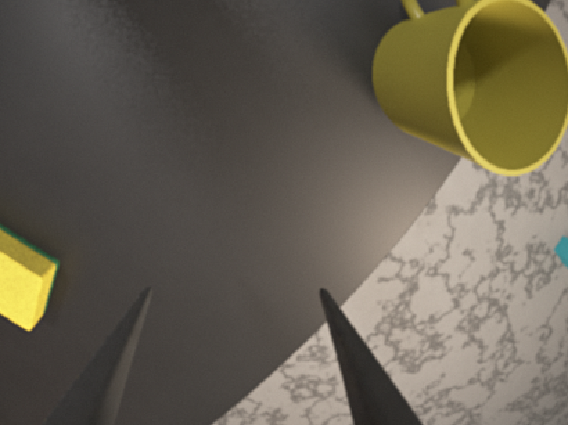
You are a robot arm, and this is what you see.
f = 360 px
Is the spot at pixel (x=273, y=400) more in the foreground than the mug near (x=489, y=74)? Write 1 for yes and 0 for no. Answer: 0
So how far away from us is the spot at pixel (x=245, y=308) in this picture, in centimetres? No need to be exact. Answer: Roughly 30 centimetres.
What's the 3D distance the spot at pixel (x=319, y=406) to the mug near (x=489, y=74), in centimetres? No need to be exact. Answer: About 175 centimetres apart.
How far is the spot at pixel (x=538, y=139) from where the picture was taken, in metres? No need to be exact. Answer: Around 0.17 metres.
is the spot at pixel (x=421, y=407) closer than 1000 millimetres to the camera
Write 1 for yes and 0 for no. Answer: 0
